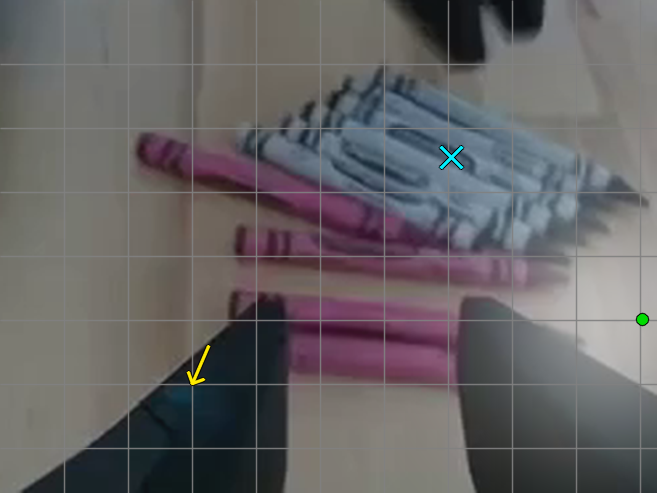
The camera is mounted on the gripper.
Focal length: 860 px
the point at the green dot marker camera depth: 24.2 cm
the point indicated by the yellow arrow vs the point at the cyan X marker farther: The point at the cyan X marker
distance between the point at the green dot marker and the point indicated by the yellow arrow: 18.9 cm
